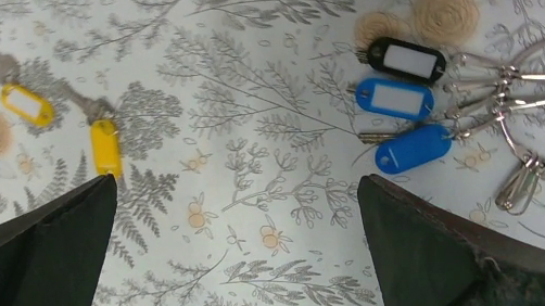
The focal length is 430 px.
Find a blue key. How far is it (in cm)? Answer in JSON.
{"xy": [378, 96], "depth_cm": 27.5}
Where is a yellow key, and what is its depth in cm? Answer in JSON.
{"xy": [17, 99], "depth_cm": 34.1}
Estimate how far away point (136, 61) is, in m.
0.32
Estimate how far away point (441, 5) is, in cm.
26.2
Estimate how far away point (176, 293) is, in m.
0.34
